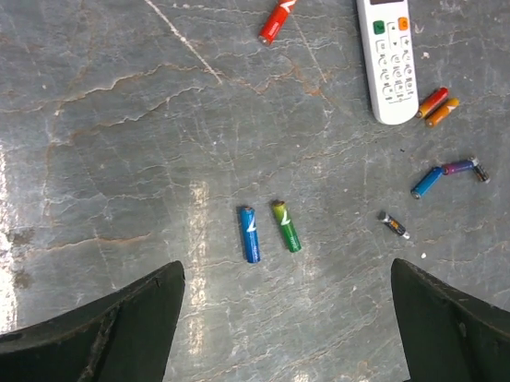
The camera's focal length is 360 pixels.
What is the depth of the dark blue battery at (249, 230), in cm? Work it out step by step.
Actual span: about 4.3 cm
Edges: (246, 206), (253, 262)
Span in the image = sqrt((253 - 246)^2 + (262 - 206)^2) = 56 px
Distance from the camera = focal length * actual span / span in the image = 360 * 4.3 / 56 = 27.6 cm
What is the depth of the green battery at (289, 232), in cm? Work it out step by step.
Actual span: about 4.4 cm
Edges: (276, 201), (297, 251)
Span in the image = sqrt((297 - 276)^2 + (251 - 201)^2) = 54 px
Distance from the camera = focal length * actual span / span in the image = 360 * 4.4 / 54 = 29.3 cm
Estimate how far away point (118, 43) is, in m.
0.214
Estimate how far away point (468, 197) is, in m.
0.417
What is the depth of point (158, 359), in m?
0.120
